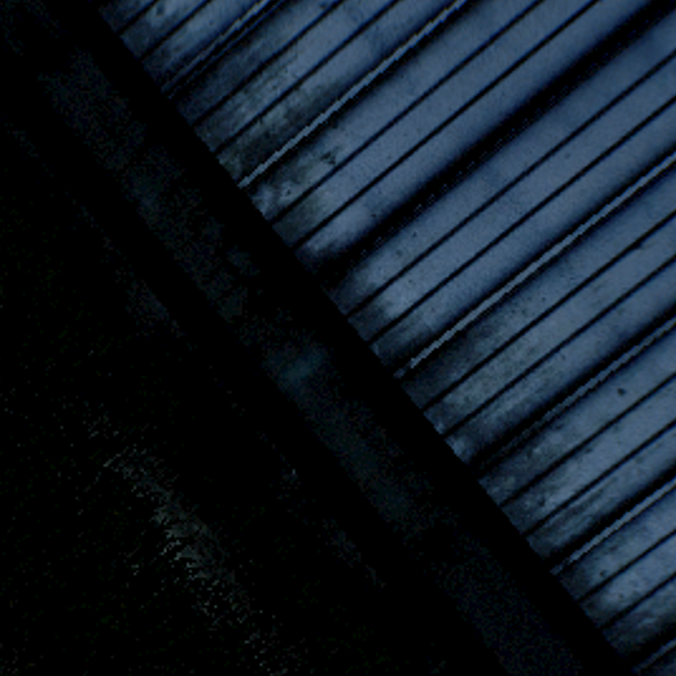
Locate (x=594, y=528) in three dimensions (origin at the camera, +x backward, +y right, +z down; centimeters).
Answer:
(-974, 290, 229)

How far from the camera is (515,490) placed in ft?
31.9

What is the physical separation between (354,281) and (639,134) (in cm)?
356

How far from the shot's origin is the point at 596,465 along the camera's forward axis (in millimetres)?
9865

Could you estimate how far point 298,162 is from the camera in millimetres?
10176

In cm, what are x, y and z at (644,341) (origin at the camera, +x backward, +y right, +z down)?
(-1002, 336, 18)

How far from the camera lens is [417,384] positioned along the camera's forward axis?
32.3ft

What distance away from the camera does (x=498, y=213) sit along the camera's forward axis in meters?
10.3

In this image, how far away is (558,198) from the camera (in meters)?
10.3

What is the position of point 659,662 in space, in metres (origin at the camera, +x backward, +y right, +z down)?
(-9.55, 3.66, 3.81)

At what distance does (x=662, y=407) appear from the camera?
10.0m

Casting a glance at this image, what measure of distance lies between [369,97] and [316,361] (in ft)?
10.3

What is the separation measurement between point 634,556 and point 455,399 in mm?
2720

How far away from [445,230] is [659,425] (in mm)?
3316

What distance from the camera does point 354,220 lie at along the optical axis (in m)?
10.1

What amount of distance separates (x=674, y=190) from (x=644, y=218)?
45 centimetres

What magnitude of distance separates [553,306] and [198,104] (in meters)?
4.81

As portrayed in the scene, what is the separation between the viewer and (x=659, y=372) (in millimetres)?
10094
